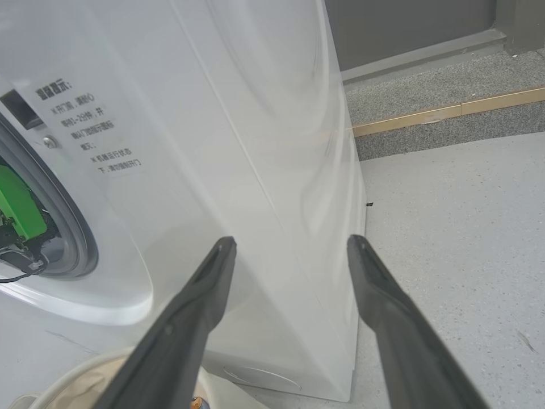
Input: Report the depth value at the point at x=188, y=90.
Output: 14.1 centimetres.
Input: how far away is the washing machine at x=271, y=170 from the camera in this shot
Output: 21.7 centimetres.
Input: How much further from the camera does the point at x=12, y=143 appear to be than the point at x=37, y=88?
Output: 6.3 centimetres.
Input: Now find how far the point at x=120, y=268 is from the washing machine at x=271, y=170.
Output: 18.9 centimetres.
